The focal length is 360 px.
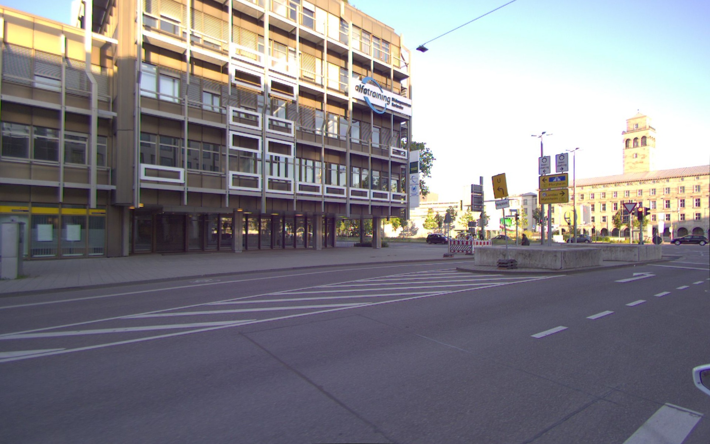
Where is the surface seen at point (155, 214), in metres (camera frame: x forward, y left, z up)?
(30.80, 17.10, 0.87)

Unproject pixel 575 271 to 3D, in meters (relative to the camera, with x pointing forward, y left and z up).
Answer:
(12.74, -7.60, -1.59)

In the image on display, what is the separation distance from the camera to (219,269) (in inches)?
534

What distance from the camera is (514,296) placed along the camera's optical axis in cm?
802

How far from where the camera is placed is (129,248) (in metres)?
26.5

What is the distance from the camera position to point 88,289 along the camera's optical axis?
9.61 m

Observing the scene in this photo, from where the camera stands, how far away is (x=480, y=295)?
26.5ft

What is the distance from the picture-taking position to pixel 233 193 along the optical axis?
2456cm

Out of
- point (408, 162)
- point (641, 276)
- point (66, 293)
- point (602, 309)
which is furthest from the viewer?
point (408, 162)

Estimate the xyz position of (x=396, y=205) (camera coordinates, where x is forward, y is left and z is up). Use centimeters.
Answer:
(3525, -373, 182)

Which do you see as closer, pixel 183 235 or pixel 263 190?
pixel 263 190

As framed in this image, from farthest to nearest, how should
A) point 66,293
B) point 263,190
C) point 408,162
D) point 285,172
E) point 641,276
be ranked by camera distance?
point 408,162
point 285,172
point 263,190
point 641,276
point 66,293

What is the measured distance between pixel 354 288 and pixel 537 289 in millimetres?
4508

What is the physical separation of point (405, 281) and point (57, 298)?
27.5ft

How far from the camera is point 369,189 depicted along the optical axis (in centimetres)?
3156

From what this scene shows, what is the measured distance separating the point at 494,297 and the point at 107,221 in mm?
22907

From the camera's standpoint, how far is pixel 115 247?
22.2m

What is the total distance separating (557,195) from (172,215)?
96.4 ft

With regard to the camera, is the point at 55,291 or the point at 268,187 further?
the point at 268,187

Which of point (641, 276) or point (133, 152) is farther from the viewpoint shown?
point (133, 152)

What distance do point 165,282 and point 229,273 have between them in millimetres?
3014

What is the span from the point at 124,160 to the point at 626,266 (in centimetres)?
2549

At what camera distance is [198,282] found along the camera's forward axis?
10.8m
